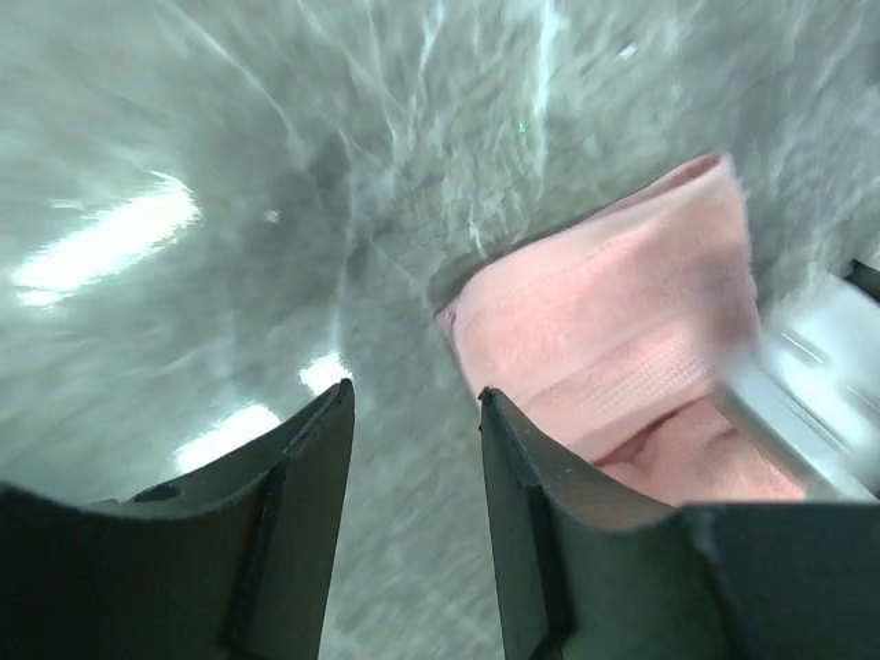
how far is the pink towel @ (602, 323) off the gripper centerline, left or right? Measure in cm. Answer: Right by 9.1 centimeters
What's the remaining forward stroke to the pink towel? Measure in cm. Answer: 10.3 centimeters
